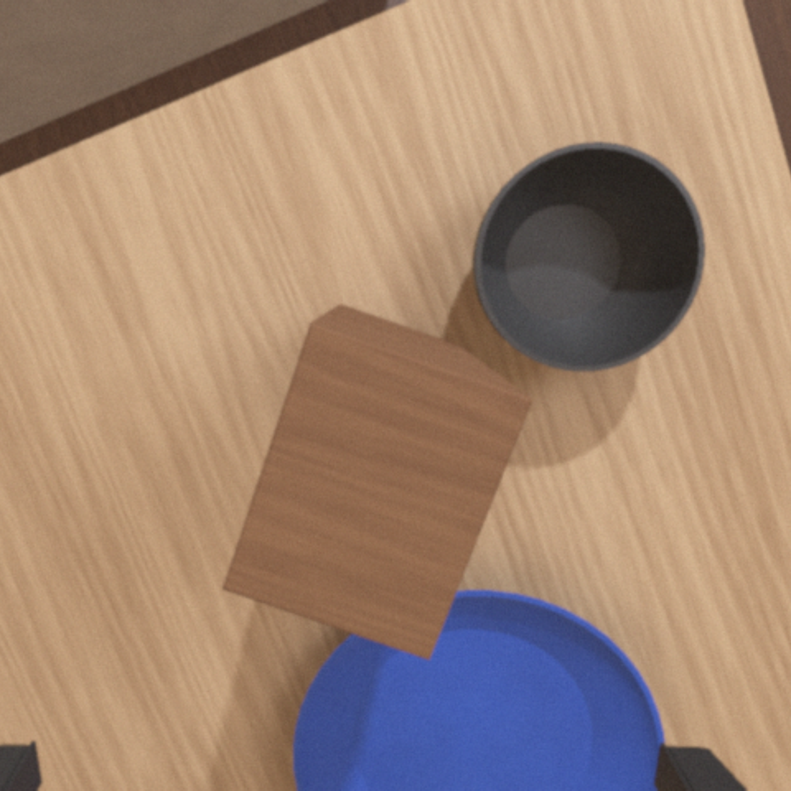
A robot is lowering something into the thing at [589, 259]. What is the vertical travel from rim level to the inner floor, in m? ~0.041 meters
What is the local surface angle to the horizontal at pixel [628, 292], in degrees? ~45 deg
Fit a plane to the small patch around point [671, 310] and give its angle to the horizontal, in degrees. ~84 deg
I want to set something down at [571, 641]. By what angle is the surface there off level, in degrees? ~31 deg
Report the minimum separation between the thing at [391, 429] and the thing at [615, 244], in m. ~0.016 meters
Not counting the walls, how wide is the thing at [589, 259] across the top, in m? ~0.092 meters
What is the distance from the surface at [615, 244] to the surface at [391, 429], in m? ~0.208 meters
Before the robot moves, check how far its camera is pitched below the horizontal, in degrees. ~81 deg
